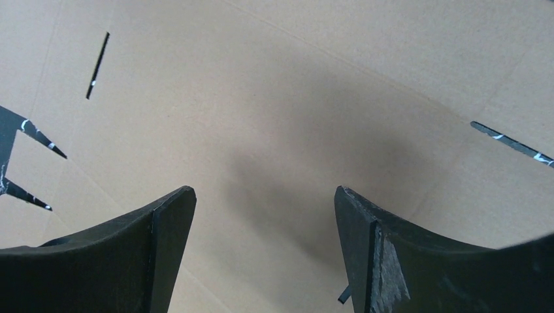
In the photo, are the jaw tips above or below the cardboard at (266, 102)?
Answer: Below.
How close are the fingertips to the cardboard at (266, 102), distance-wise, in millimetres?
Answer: 62 mm.
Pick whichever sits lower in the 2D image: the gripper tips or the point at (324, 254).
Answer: The point at (324, 254).
